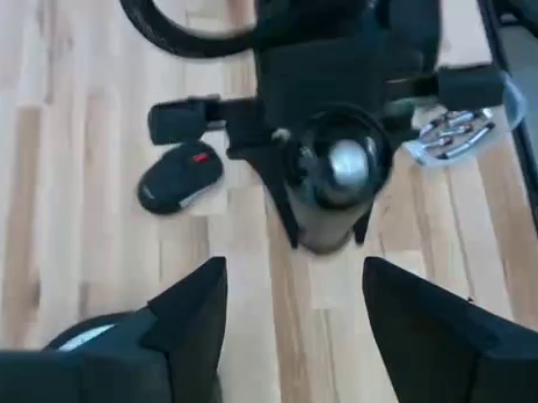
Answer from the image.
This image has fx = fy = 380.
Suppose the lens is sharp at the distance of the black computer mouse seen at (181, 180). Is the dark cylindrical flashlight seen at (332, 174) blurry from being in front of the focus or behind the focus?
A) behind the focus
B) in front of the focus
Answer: B
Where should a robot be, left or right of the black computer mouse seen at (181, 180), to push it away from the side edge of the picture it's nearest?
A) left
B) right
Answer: A
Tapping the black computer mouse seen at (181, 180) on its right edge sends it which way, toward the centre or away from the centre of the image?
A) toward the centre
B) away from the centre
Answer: B
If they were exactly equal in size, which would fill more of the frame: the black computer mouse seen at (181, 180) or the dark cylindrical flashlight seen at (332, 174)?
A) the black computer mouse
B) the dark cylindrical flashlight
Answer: B
